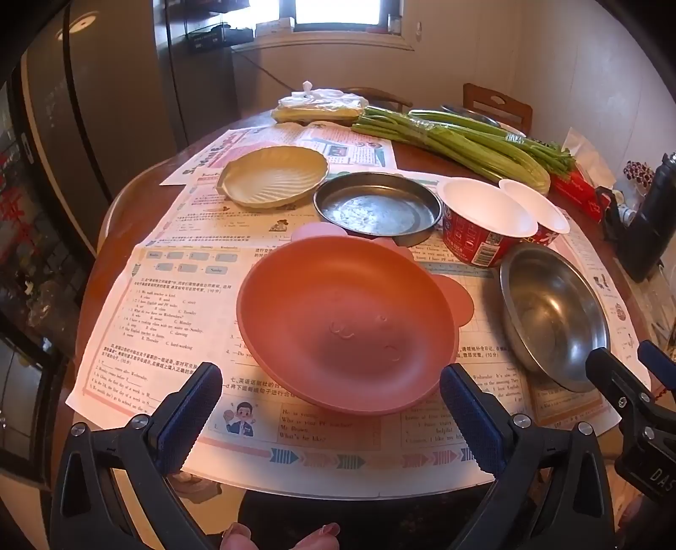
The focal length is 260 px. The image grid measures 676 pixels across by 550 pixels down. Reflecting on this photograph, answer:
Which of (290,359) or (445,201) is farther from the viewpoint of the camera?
(445,201)

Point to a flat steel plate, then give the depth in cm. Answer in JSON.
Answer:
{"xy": [376, 207], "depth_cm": 28.8}

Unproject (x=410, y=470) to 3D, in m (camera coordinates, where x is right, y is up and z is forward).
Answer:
(0.047, -0.112, 0.129)

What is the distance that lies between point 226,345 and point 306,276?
0.084 m

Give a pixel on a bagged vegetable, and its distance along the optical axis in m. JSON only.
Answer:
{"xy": [317, 106], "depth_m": 0.464}

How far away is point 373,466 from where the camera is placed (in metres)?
0.131

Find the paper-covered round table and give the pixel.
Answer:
[127, 203]

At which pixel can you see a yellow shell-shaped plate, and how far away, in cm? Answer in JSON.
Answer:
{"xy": [275, 176], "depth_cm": 32.0}

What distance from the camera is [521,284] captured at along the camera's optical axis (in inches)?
7.99

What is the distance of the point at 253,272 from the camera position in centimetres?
19.0

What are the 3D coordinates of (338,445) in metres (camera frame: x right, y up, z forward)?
(0.002, -0.095, 0.140)

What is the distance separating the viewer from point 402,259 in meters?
0.205

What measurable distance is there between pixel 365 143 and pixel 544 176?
33.4 centimetres

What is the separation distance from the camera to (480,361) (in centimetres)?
17.2

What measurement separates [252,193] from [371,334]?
8.99 inches

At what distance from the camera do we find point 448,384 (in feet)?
0.332

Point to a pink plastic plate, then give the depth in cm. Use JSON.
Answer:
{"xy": [347, 322], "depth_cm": 19.4}

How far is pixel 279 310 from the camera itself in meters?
0.192

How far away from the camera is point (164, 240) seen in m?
0.253

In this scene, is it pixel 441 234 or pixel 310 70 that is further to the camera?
pixel 310 70

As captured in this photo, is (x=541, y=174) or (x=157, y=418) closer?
(x=157, y=418)

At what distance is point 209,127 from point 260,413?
116.6cm
